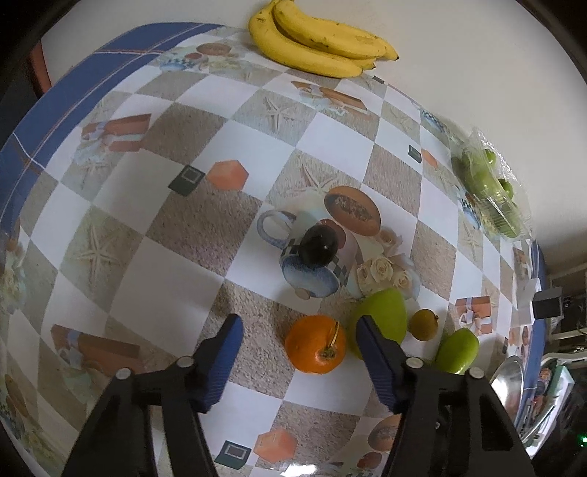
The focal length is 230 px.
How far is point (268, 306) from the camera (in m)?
0.141
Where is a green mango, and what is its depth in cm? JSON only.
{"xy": [457, 353], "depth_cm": 14.4}
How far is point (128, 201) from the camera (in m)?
0.128
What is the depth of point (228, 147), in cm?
15.9
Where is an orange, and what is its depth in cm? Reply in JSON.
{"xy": [316, 338], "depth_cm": 11.5}
